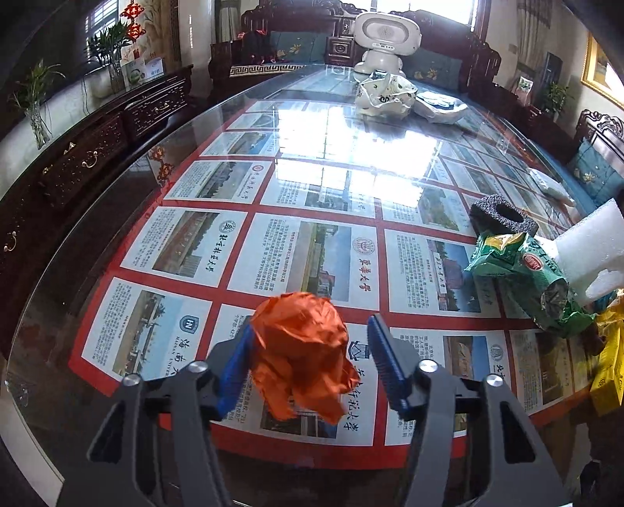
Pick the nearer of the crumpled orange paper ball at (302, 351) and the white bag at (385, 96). The crumpled orange paper ball.
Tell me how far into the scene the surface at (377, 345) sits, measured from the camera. About 96mm.
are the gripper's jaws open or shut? open
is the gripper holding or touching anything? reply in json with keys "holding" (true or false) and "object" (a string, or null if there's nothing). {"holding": false, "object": null}
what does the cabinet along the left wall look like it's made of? it looks like it's made of dark carved wood.
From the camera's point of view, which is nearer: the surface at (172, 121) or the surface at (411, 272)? The surface at (411, 272).
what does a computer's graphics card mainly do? it handles drawing images and video so they can be shown on a screen.
